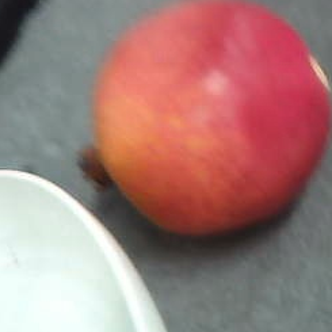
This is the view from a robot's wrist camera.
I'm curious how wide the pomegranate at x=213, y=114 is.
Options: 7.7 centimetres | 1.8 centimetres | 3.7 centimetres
7.7 centimetres
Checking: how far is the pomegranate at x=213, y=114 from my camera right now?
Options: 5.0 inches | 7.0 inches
7.0 inches
